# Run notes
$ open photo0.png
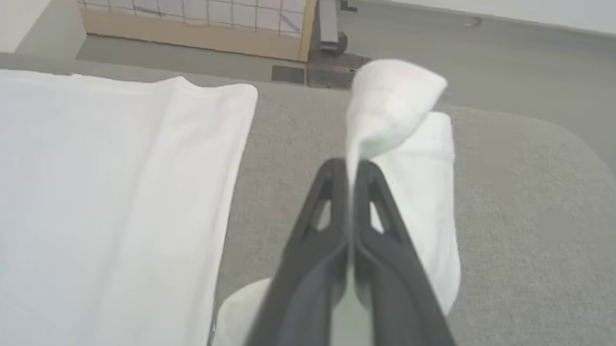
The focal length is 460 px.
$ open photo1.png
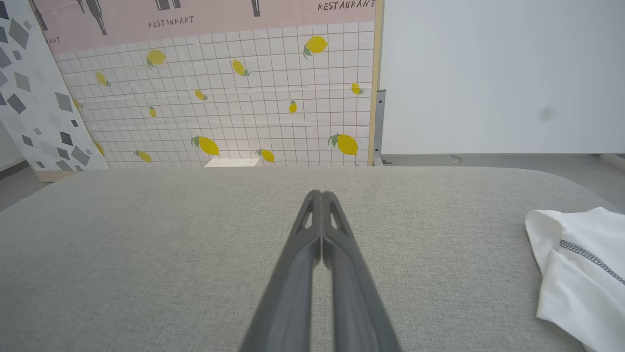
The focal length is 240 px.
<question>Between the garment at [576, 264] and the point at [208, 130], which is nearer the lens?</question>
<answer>garment at [576, 264]</answer>
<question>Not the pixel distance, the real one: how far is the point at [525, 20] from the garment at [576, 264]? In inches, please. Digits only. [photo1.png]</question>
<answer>40.6</answer>
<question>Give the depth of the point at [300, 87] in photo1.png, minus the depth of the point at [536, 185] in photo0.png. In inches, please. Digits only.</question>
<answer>17.6</answer>
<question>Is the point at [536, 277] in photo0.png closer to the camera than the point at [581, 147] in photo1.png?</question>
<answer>Yep</answer>
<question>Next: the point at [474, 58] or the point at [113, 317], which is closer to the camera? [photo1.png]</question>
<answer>point at [113, 317]</answer>
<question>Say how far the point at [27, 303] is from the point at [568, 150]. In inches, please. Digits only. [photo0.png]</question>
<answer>19.5</answer>
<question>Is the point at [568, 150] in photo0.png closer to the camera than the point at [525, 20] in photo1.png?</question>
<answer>Yep</answer>
